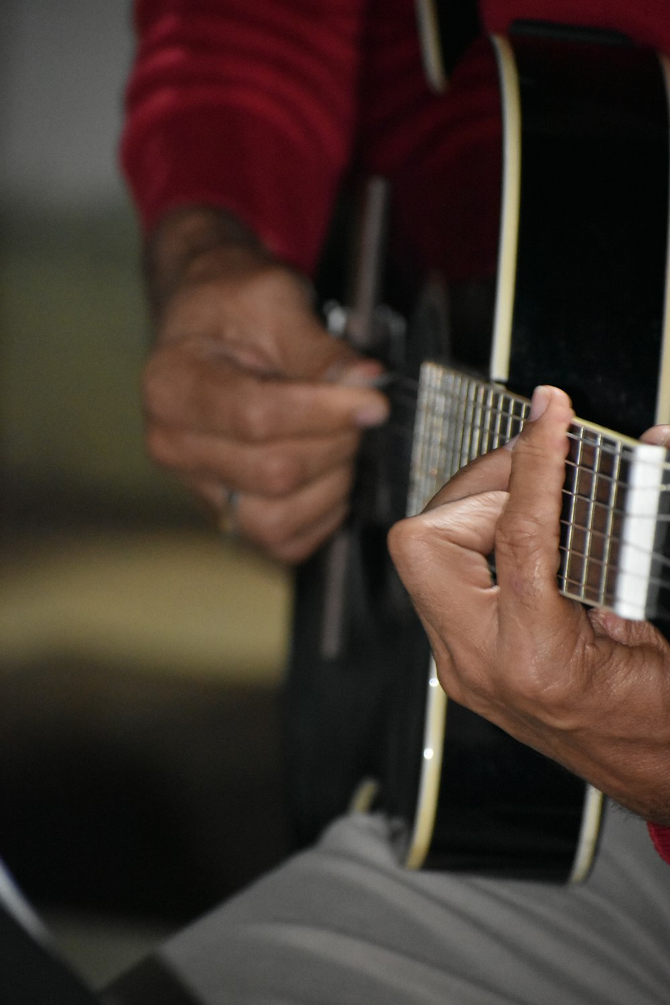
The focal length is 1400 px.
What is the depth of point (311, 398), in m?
0.552
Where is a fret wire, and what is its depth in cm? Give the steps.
Location: (591, 512)
Endpoints: (583, 586), (597, 435)
Size in pixels = sqrt((597 - 583)^2 + (586 - 435)^2) = 152 px
Real size ≈ 4.2 cm
Distance = focal length * real size / size in pixels = 1400 * 4.2 / 152 = 38.7 cm
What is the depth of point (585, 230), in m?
0.450
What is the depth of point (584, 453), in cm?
38.7
